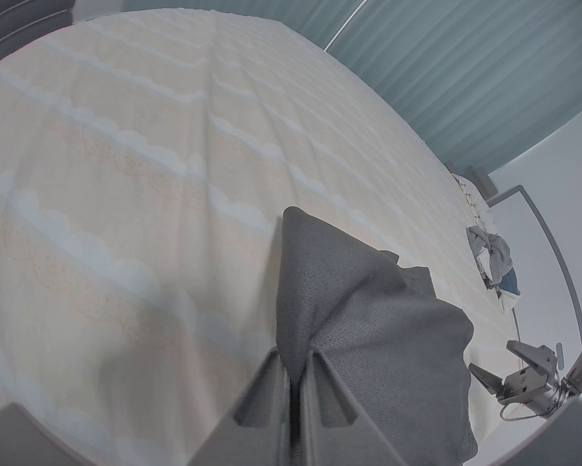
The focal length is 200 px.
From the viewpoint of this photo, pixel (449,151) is 1355mm away.
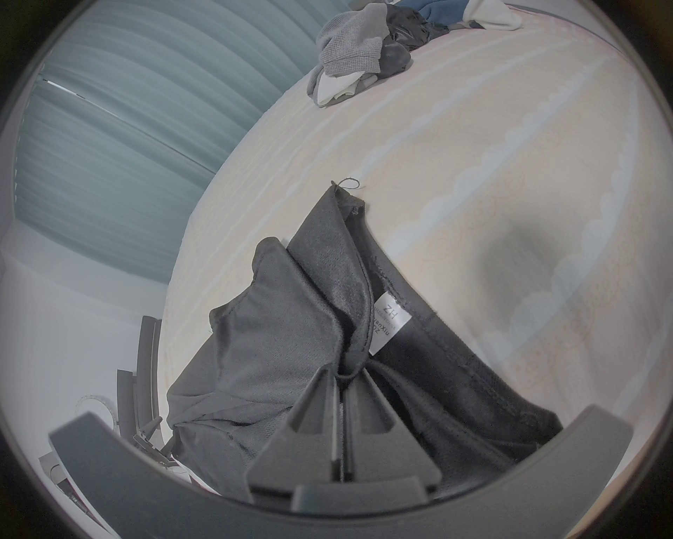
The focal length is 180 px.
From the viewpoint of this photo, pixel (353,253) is 101mm away.
